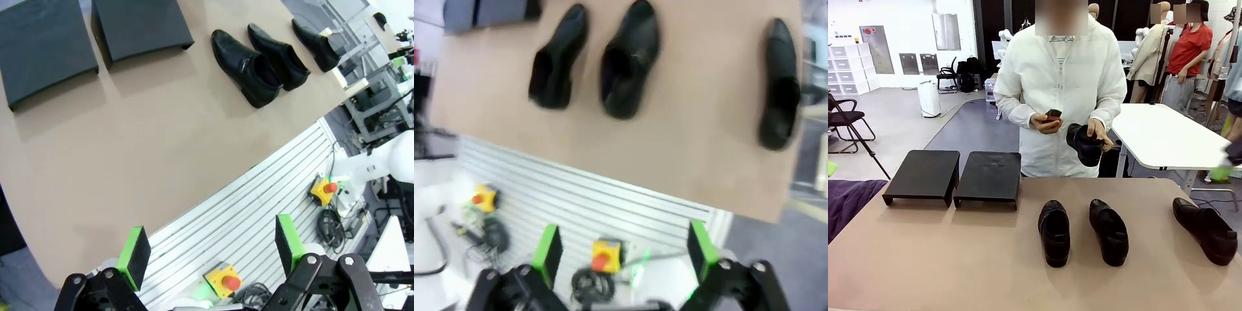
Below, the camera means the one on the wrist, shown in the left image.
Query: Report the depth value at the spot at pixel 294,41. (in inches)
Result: About 32.6 inches.
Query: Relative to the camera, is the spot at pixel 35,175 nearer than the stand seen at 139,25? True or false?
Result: True.
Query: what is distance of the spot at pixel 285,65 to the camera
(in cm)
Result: About 65.2 centimeters.
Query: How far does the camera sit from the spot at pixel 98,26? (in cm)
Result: About 45.4 centimeters.
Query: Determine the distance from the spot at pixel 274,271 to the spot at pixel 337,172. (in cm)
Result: About 46.2 centimeters.
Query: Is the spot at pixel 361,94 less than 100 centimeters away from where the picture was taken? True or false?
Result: False.
